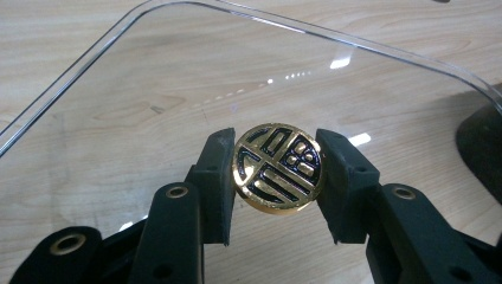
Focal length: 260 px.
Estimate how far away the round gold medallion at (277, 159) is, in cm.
9.5
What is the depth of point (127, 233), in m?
0.066
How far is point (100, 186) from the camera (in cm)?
15.0
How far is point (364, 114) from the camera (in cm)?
21.3
